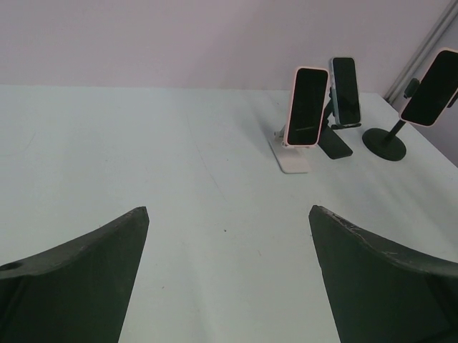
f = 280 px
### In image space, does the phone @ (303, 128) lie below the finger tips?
no

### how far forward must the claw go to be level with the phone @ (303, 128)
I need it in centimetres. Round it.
34

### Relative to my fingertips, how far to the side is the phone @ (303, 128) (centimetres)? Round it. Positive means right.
14

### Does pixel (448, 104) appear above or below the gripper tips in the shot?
above

